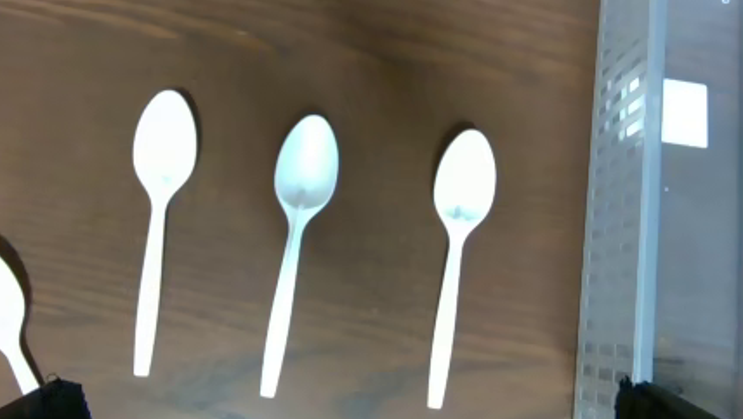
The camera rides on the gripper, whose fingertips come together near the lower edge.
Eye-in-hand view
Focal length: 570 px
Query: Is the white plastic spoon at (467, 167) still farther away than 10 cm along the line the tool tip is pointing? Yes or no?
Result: Yes.
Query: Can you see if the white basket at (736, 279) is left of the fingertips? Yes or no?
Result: No.
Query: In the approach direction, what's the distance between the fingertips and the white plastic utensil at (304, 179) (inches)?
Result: About 9.6 in.
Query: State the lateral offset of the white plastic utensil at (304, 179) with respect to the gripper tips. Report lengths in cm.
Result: Left: 2.5 cm.
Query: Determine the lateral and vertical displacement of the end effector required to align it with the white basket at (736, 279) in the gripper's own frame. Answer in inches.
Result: Right: 9.8 in; down: 4.8 in.
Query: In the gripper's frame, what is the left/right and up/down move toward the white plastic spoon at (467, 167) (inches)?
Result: Right: 2.9 in; down: 2.2 in.
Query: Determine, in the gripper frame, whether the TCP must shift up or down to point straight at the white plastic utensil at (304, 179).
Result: Down.
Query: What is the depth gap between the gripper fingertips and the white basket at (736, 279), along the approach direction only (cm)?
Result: About 23.1 cm.
